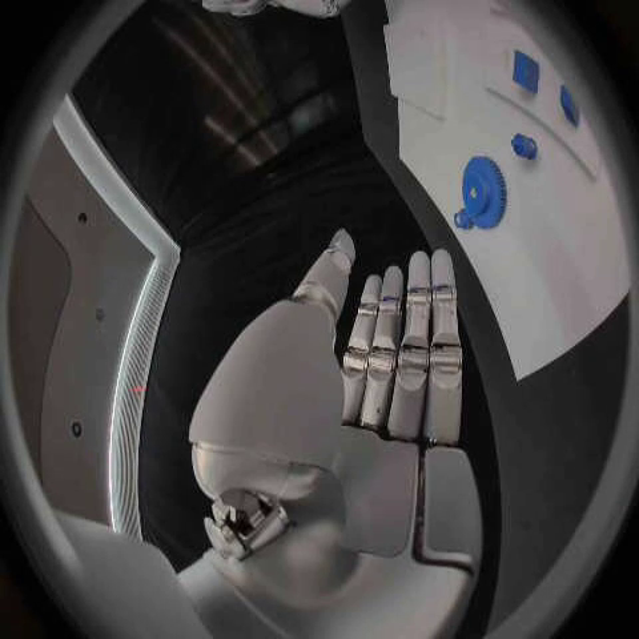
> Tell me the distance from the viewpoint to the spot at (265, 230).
1132 mm.
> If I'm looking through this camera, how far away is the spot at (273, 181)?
1221 mm.
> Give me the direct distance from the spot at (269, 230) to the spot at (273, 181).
405 mm.
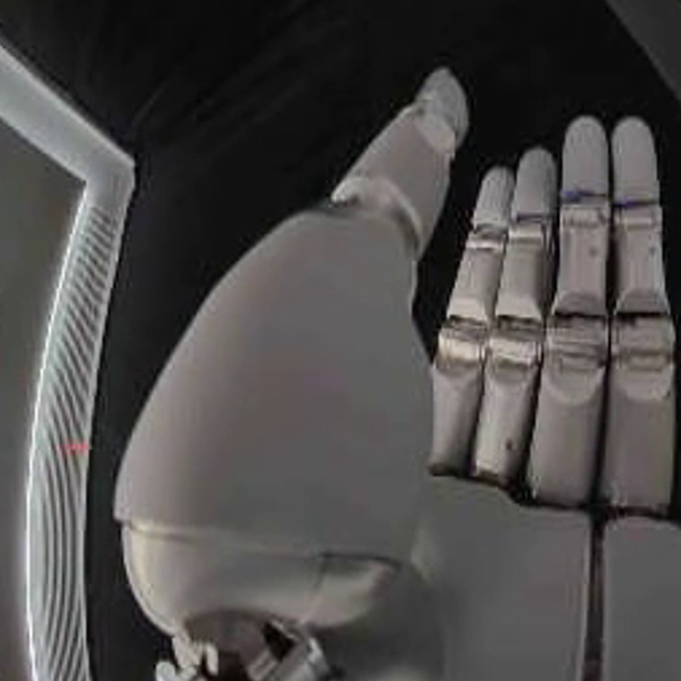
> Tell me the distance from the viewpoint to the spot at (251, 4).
1149 mm.
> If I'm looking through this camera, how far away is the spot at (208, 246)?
1201 mm.
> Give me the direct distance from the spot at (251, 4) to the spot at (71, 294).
1273 mm.
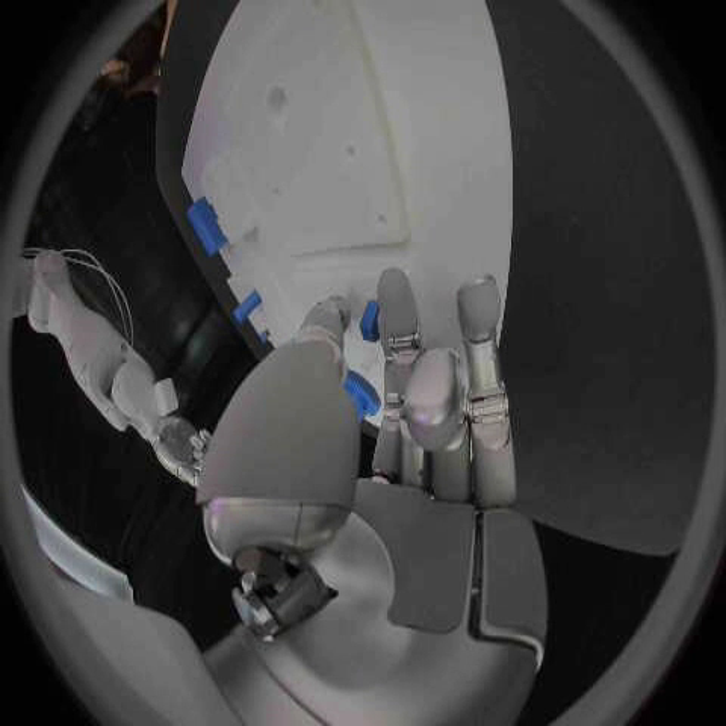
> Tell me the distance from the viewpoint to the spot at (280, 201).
123 mm.
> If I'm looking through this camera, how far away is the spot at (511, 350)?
108 mm.
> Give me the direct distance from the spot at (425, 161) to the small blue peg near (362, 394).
184 mm.
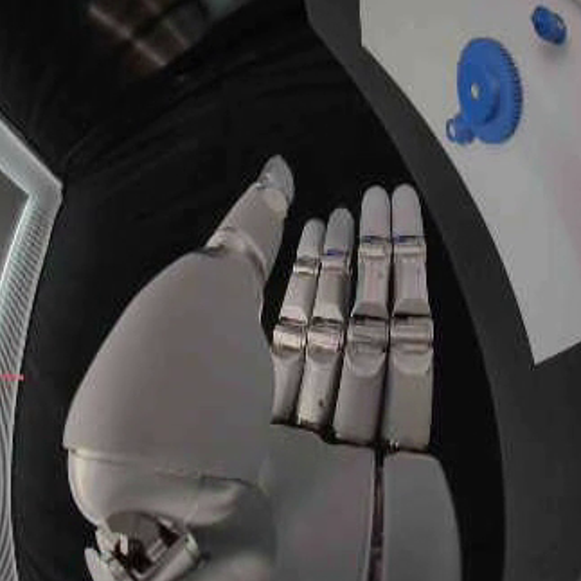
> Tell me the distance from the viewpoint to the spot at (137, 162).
1085 mm.
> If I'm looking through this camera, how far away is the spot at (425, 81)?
202 mm.
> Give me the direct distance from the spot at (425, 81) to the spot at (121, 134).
1697 mm.
